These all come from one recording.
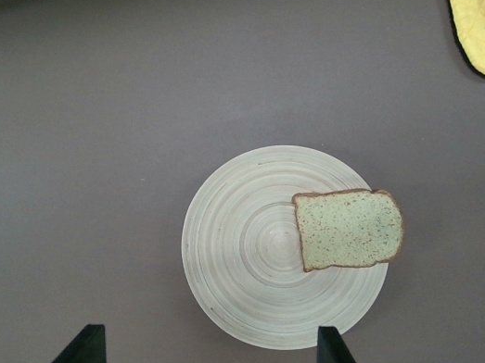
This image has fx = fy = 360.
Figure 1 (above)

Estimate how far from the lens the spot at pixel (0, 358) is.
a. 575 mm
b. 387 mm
a
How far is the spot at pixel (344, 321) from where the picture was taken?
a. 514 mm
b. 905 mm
a
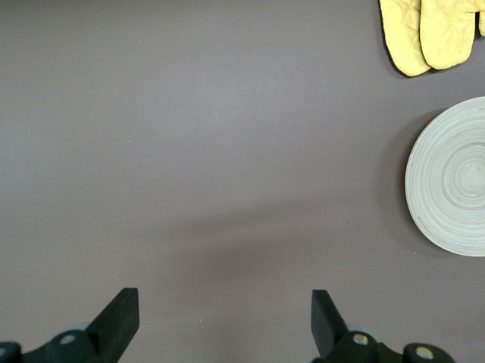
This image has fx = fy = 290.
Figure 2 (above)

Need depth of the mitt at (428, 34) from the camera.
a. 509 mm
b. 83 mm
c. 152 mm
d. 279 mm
a
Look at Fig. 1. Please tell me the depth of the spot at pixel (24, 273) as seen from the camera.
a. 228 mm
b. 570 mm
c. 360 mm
b
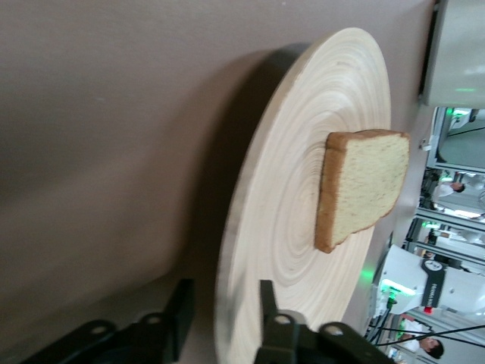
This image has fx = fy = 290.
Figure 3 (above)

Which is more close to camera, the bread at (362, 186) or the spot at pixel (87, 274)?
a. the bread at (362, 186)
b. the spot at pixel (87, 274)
b
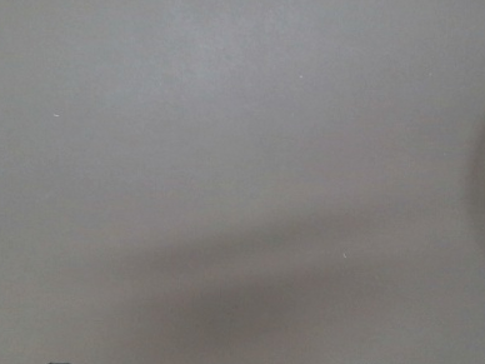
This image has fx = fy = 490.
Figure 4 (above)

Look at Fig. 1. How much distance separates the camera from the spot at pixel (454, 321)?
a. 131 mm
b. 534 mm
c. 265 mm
b
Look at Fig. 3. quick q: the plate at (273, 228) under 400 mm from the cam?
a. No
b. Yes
b
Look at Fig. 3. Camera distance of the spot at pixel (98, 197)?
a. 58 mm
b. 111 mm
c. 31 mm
b
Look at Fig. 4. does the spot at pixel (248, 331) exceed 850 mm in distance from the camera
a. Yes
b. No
b
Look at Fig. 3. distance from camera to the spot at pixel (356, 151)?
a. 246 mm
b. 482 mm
a
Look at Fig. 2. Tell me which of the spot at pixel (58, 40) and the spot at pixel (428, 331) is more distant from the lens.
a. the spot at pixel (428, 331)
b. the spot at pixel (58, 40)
a
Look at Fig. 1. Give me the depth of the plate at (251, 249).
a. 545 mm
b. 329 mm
a
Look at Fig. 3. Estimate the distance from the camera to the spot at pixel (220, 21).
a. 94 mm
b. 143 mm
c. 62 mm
b
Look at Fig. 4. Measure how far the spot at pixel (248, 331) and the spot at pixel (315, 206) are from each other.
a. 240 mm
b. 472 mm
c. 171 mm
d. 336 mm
c
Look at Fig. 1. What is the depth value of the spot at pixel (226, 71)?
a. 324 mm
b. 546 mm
b
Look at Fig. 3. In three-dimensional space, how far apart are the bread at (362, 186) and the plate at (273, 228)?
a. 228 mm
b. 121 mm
b
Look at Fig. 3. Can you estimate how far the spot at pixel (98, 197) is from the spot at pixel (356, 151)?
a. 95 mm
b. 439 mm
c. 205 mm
c
